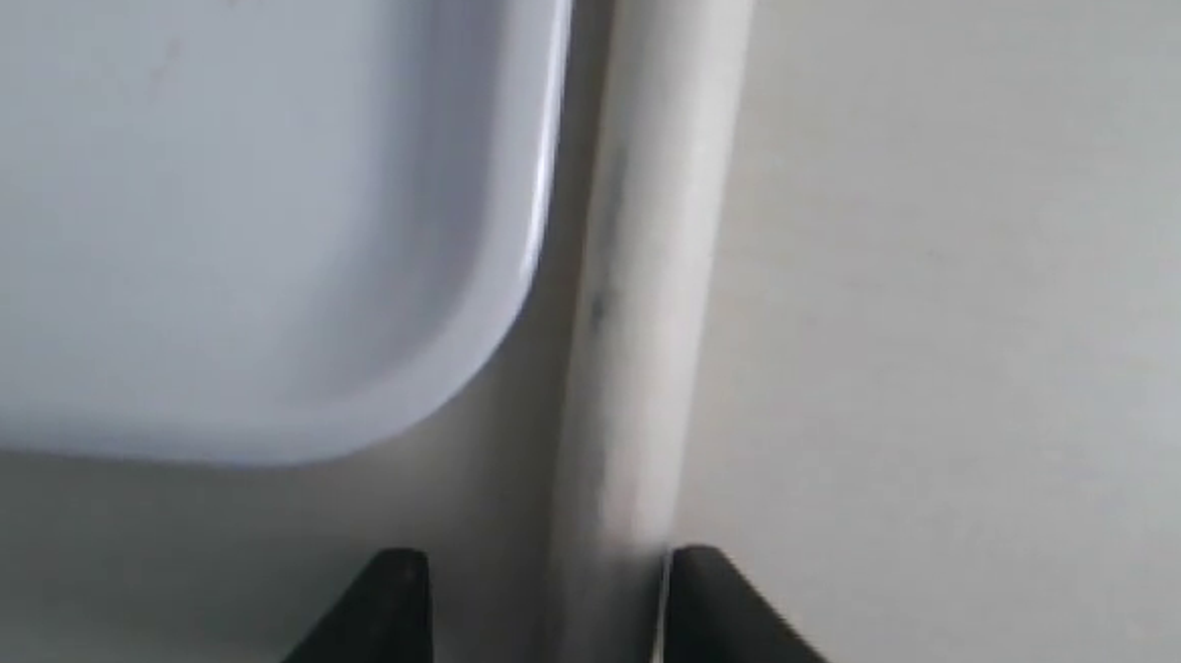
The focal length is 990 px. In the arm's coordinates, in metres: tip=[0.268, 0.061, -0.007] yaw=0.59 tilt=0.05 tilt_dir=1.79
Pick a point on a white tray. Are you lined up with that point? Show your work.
White tray: pixel (227, 148)
Where the gripper would land: (553, 628)
Error right in the image: about -0.037 m
Error up in the image: about 0.056 m
Image right, in the arm's axes = (cos(yaw), sin(yaw)) = (cos(0.59), sin(0.59)) = (0.831, 0.556)
Image up, in the arm's axes = (-sin(yaw), cos(yaw)) = (-0.556, 0.831)
Move = error right * image right + error up * image up = -0.037 * (0.831, 0.556) + 0.056 * (-0.556, 0.831) = (-0.062, 0.026) m
New position = tip + move = (0.268, 0.061) + (-0.062, 0.026) = (0.206, 0.087) m
Length of the move = sqrt((-0.062)^2 + 0.026^2) = 0.067 m
Lined up (within 0.02 m)? 0.067 >= 0.02, so no
